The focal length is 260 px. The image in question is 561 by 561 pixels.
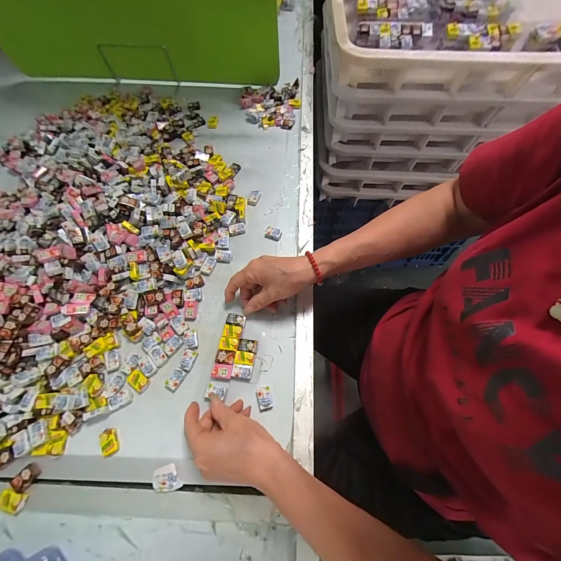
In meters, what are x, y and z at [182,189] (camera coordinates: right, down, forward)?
(-0.177, -0.163, 0.486)

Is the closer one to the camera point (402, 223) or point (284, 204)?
point (402, 223)

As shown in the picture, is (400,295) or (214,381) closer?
(214,381)

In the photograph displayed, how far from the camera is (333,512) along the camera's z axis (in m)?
0.221

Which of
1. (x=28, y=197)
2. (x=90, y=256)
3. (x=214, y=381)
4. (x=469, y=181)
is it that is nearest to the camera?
(x=469, y=181)

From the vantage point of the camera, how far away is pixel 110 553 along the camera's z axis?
284mm

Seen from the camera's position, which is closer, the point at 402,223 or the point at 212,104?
the point at 402,223

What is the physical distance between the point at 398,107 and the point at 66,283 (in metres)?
0.645

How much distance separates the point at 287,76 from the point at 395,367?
915 millimetres

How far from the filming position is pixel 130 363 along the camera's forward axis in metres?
0.357

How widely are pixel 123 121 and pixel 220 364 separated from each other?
1.743ft

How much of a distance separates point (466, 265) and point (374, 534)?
0.245 m

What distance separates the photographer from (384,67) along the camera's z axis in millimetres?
448

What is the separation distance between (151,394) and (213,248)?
8.72 inches

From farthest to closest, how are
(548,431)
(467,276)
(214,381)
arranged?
(214,381) > (467,276) > (548,431)

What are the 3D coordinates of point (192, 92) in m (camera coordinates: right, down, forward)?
(-0.201, -0.432, 0.620)

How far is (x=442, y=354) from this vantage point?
23.7cm

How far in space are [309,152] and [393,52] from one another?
0.638ft

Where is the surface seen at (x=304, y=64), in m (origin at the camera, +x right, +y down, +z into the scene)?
(0.062, -0.537, 0.665)

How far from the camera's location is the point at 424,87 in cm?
48.0

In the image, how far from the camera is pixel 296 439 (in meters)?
0.314

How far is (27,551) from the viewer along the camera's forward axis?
0.290 m

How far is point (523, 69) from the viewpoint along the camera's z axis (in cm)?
44.2
